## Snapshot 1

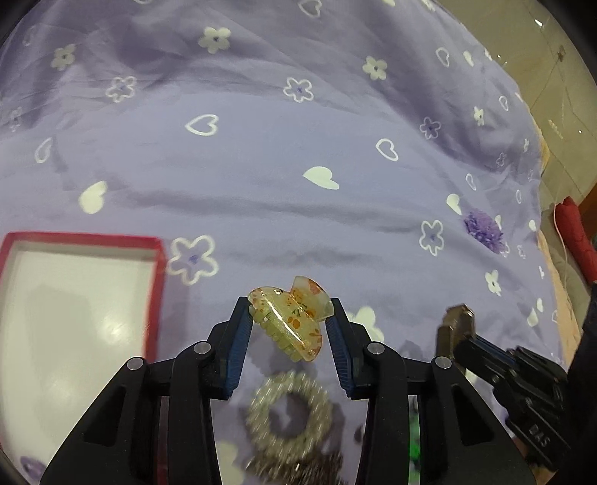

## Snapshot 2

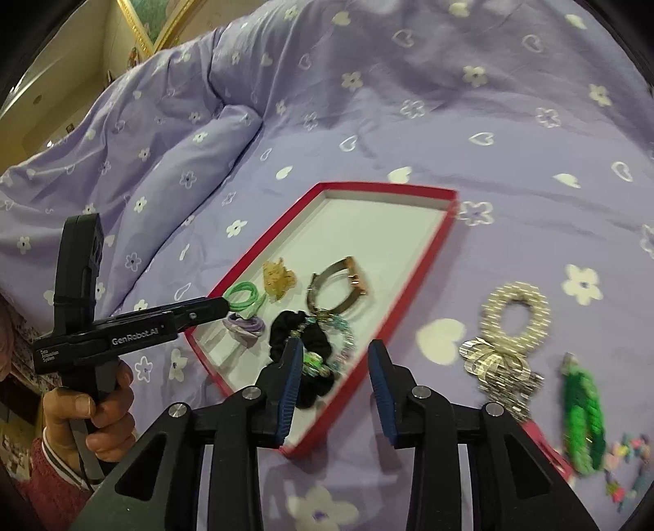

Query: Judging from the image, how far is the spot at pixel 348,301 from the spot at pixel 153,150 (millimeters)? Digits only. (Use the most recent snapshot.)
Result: 782
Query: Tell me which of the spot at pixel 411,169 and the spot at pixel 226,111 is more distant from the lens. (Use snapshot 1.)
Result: spot at pixel 411,169
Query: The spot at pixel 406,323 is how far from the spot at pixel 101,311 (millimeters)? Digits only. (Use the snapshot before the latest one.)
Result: 250
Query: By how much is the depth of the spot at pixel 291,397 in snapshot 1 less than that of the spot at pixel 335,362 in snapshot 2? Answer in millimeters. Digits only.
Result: 60
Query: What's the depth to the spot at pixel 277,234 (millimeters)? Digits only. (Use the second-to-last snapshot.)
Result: 191
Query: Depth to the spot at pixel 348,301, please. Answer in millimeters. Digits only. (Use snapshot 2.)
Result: 216
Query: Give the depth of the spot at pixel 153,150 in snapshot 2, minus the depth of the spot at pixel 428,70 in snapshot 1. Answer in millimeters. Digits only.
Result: 288
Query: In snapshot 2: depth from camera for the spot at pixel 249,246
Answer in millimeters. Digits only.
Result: 366
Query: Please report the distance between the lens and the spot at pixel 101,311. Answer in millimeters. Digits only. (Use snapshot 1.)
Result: 123
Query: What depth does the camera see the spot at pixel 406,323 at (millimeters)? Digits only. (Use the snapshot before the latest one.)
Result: 179
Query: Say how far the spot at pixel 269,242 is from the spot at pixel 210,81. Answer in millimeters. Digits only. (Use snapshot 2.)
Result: 735
